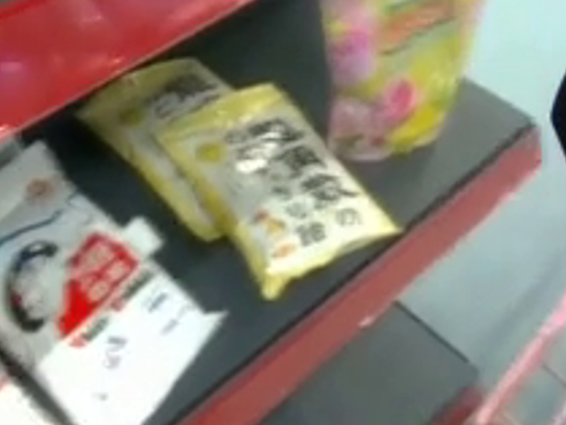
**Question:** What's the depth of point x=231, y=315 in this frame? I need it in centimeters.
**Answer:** 68.5 centimeters

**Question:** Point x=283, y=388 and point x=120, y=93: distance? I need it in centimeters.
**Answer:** 30.2 centimeters

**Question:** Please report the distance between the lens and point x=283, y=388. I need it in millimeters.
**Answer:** 700 millimeters

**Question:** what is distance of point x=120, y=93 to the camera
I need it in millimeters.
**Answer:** 800 millimeters

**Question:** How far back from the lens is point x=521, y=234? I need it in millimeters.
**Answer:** 1328 millimeters

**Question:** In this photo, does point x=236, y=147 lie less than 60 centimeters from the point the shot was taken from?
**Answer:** no

